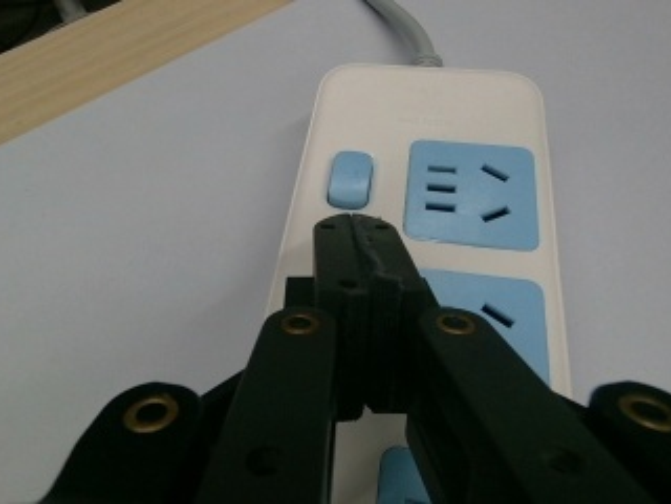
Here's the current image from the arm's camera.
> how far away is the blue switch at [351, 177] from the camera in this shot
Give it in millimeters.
129 millimeters.
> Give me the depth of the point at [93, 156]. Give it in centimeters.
17.9 centimeters.
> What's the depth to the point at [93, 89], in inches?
9.0 inches.
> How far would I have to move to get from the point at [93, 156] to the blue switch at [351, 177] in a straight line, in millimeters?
115 millimeters.
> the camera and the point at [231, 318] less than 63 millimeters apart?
No.
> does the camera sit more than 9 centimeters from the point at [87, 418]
Yes.
